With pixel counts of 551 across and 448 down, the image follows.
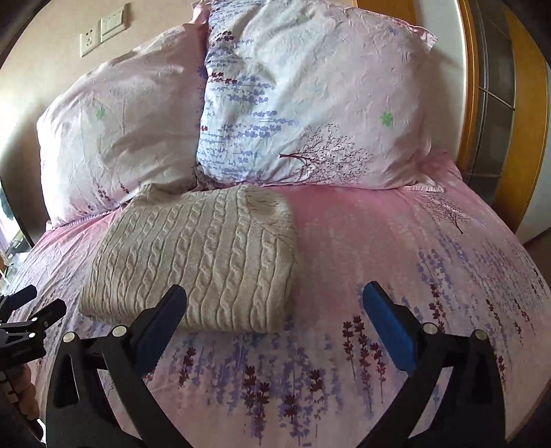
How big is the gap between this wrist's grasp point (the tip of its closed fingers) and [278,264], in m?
0.036

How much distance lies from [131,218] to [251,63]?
287mm

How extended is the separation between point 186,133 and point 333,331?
0.360 metres

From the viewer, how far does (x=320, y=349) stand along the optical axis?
5.94 inches

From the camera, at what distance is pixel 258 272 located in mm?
165

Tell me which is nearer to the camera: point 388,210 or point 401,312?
point 401,312

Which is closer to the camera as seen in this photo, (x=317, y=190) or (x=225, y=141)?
(x=225, y=141)

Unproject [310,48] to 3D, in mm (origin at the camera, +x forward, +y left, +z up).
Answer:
(232, -54, 262)

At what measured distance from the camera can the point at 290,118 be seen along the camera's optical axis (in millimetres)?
276

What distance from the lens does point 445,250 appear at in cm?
21.1

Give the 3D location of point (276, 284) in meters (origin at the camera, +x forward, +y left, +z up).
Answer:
(0.149, -0.001, -0.043)

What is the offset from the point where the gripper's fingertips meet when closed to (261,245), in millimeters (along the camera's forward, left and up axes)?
(55, 12, 18)

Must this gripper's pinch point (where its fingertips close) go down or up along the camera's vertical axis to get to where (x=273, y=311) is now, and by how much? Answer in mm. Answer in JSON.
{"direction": "down", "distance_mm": 22}

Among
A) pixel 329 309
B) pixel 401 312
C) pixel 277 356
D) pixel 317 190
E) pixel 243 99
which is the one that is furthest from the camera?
pixel 317 190

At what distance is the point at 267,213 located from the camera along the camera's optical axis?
229mm

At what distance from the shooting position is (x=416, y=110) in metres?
0.259

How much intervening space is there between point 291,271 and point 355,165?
0.215 metres

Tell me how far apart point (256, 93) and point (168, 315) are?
0.304 metres

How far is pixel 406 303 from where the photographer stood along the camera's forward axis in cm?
17.0

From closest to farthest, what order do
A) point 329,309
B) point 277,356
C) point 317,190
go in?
point 277,356, point 329,309, point 317,190

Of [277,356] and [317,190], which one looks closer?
[277,356]

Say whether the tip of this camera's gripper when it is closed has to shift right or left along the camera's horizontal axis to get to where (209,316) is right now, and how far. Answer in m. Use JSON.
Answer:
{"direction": "left", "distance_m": 0.048}

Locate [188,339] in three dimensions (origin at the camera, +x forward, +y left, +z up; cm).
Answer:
(16.3, 8.0, -10.6)

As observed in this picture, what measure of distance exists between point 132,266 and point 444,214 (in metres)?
0.438

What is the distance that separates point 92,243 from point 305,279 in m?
0.382

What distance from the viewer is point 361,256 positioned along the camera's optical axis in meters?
0.227

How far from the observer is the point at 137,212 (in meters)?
0.240
